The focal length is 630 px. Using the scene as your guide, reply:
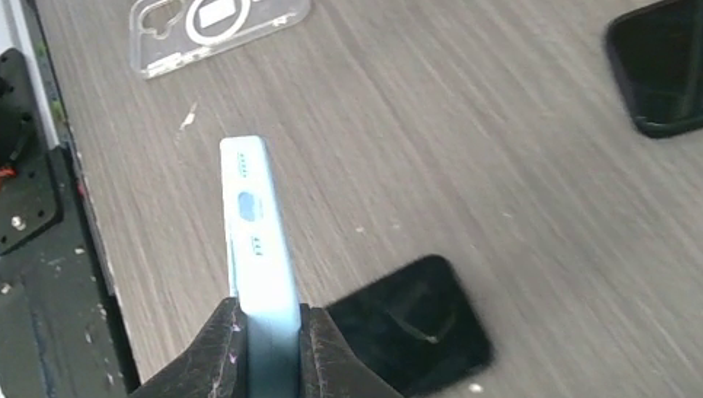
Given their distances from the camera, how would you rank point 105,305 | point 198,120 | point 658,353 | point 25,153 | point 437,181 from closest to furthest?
1. point 658,353
2. point 437,181
3. point 105,305
4. point 198,120
5. point 25,153

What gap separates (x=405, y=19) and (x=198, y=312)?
23.7 cm

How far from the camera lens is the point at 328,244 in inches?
15.32

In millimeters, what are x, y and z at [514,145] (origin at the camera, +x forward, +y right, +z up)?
(375, 92, 30)

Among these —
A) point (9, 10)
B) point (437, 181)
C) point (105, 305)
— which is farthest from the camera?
point (9, 10)

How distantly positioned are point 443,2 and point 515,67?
72 millimetres

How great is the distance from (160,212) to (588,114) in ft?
0.930

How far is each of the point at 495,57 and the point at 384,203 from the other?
111 millimetres

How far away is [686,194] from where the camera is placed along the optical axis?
335 millimetres

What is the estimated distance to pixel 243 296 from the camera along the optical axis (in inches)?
5.00

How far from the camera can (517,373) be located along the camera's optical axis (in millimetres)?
327

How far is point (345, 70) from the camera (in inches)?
17.06

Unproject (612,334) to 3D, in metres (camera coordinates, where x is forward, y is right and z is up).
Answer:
(0.321, 0.128, -0.068)

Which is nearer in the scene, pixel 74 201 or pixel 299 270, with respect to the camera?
pixel 299 270

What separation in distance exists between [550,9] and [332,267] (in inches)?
8.00

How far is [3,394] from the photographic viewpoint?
16.68 inches

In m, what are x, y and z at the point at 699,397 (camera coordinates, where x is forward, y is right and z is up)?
(0.299, 0.159, -0.092)

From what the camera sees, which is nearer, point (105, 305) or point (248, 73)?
point (105, 305)

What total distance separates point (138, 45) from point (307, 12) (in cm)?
14.9

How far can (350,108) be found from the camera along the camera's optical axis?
42.2cm

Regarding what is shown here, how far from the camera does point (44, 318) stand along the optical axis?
0.441 meters

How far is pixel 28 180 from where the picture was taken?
0.487 m

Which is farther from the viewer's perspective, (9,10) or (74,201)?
(9,10)
